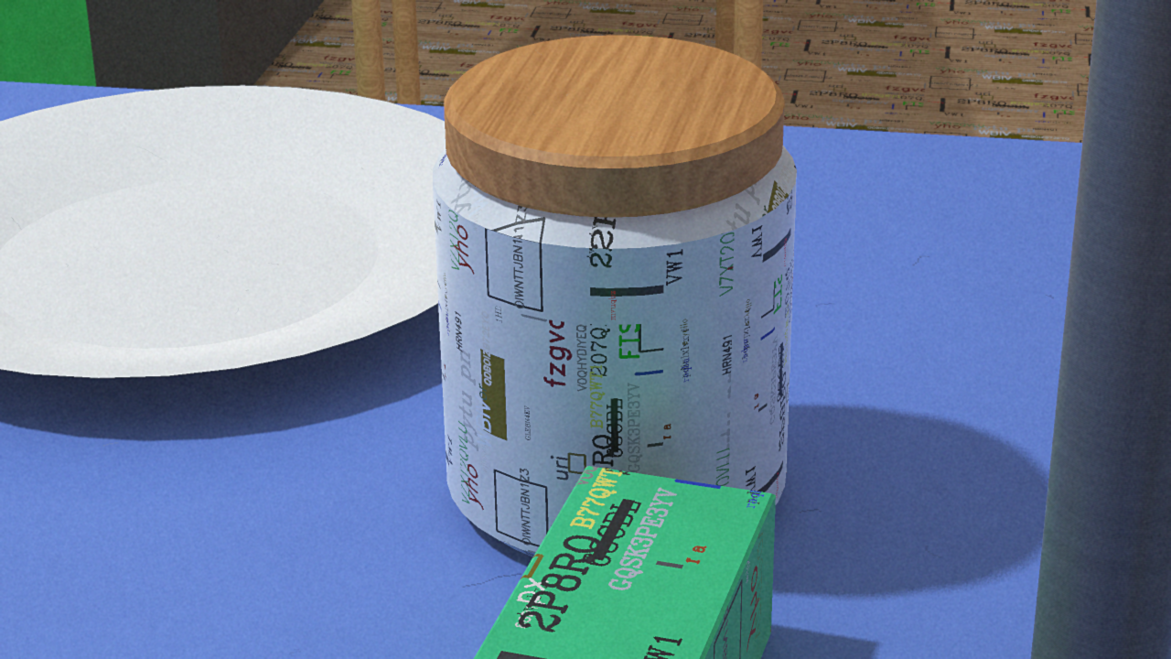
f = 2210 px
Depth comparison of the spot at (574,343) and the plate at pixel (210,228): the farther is the plate at pixel (210,228).
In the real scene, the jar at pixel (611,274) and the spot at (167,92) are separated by 322mm, point to point.
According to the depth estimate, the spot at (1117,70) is 306mm from the camera.
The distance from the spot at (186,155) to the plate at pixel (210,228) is 52mm.
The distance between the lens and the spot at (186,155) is 753mm.
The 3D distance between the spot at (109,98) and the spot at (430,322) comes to 179mm.
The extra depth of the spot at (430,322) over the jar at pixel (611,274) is 162mm.
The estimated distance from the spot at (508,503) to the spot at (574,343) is 52mm.
